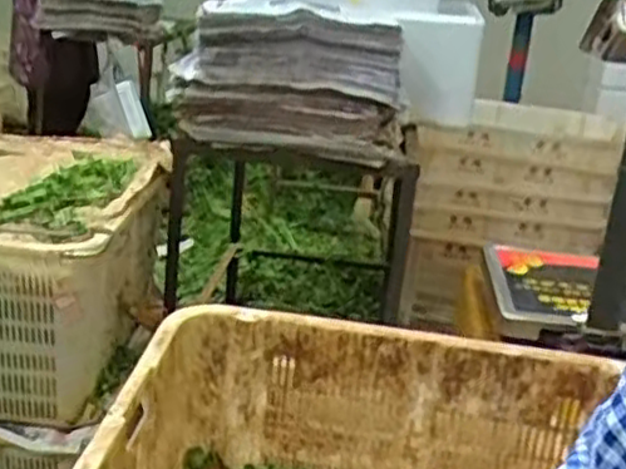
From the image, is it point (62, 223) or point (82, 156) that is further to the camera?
point (82, 156)

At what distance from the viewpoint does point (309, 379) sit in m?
1.176

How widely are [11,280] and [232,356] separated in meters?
0.424

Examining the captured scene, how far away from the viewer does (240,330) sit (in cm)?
115.1

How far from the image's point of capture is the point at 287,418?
1201mm

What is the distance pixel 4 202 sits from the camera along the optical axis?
1659mm

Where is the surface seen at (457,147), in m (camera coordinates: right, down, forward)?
(0.474, -0.288, 2.887)

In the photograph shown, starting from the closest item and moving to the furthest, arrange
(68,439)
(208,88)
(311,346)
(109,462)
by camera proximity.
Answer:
1. (109,462)
2. (311,346)
3. (68,439)
4. (208,88)

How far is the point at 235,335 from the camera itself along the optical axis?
115.4 cm

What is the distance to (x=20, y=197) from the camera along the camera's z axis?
1688 mm

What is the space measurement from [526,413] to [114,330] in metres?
0.799

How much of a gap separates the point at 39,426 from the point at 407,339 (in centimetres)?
71.3

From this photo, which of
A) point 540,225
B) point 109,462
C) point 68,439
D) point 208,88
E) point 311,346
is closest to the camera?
point 109,462

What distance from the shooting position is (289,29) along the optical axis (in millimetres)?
1733

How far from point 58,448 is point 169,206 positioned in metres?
0.992

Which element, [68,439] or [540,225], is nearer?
[68,439]

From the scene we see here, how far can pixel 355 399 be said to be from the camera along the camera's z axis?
1.180 metres

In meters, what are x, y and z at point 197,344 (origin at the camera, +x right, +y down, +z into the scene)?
(-0.156, 0.149, 1.151)

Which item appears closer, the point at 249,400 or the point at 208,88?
the point at 249,400

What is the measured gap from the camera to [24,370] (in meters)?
1.437

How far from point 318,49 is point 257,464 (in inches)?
34.82

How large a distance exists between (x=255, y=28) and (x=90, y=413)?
0.808 metres

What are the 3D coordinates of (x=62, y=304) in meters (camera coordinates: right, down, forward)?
(-0.418, 0.116, 1.399)
